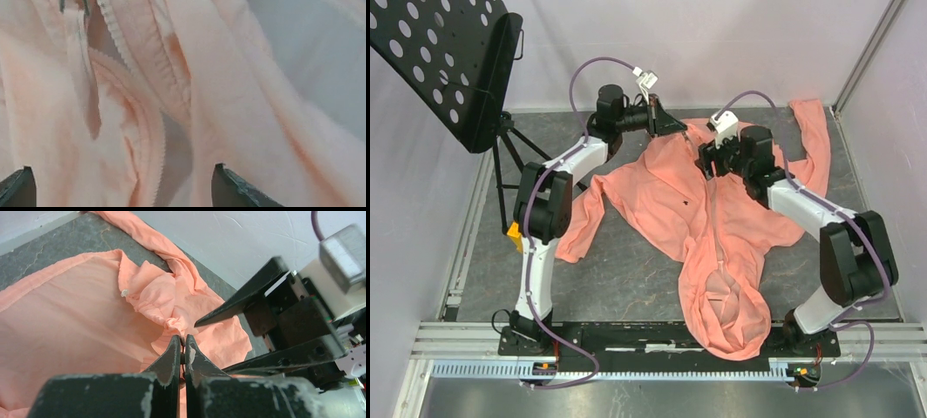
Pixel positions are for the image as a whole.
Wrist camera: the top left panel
In this image, the depth of the parted zipper teeth @ (158,188) is roughly 29.1 cm.
Given the spot at (323,96) and the spot at (122,203), the farther one from the lens is the spot at (323,96).
In camera coordinates, the spot at (61,190) has a depth of 27.7 cm.
The spot at (139,189) is at a depth of 28.6 cm.
The distance from the spot at (57,87) to the spot at (9,31) is 5.4 cm.
The real-world distance between the parted zipper teeth @ (158,188) and the spot at (139,189) is approximately 1.3 cm.
From where the picture was taken, the spot at (57,87) is about 29.6 cm away.
